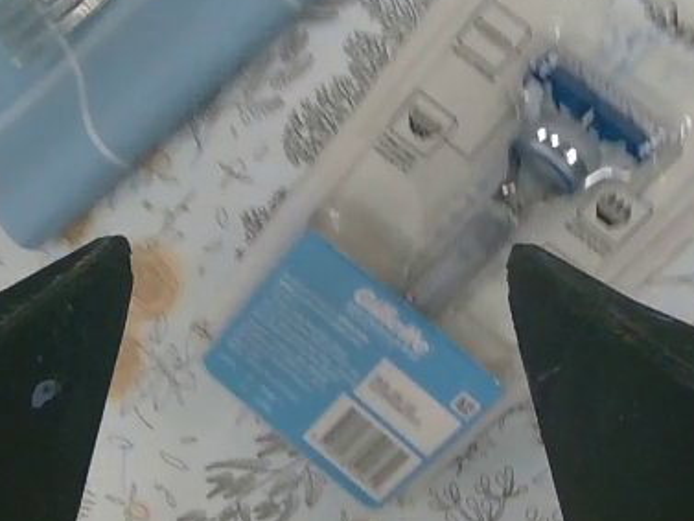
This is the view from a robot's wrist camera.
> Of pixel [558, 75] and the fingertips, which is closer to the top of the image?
pixel [558, 75]
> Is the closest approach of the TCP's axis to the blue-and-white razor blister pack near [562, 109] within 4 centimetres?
no
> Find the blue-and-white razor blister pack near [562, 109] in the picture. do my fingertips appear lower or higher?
lower
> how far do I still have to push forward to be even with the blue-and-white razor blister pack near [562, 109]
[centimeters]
6.7 centimetres
